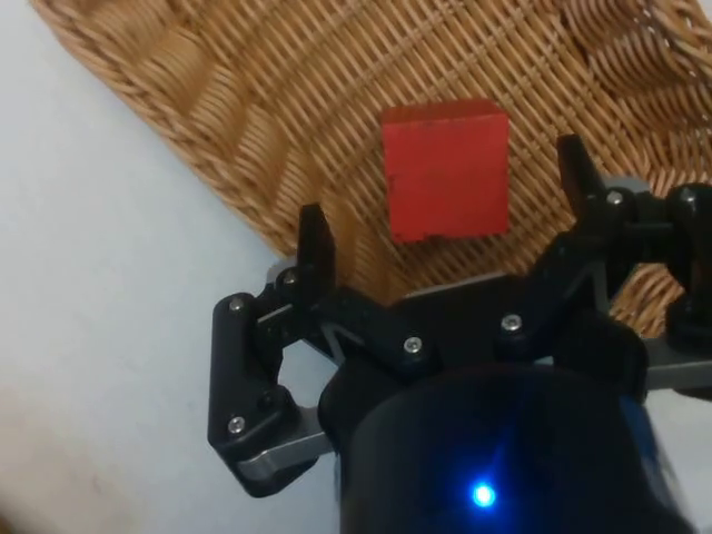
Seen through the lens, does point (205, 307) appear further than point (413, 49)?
Yes

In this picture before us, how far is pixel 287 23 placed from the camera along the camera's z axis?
11.70 inches

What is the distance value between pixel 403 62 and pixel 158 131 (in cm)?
11.3

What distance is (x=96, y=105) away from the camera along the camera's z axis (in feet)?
1.052

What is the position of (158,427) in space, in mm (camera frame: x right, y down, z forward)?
(-115, 85, 390)

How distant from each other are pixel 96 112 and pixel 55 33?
0.076 meters

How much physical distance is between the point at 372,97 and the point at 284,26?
49mm

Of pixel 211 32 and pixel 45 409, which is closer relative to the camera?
pixel 211 32

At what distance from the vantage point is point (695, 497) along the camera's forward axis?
1.387 ft

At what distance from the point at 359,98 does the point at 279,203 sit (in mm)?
66

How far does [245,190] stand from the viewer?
0.897 ft

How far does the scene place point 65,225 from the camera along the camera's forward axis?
34.2cm

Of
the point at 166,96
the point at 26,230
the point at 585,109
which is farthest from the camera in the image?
the point at 26,230

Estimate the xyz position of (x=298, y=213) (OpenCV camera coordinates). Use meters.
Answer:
(-0.026, -0.028, 0.291)

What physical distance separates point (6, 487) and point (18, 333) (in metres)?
0.105

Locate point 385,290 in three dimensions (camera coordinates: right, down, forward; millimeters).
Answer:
(13, 6, 321)

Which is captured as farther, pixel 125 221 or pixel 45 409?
pixel 45 409

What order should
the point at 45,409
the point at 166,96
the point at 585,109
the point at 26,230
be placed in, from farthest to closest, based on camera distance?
the point at 45,409 > the point at 26,230 > the point at 585,109 > the point at 166,96

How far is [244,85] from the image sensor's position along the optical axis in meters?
0.305

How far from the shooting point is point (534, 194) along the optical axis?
33.2 cm

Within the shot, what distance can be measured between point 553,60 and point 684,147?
0.235ft

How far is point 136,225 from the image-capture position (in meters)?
0.344

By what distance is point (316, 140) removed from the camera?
1.044 ft
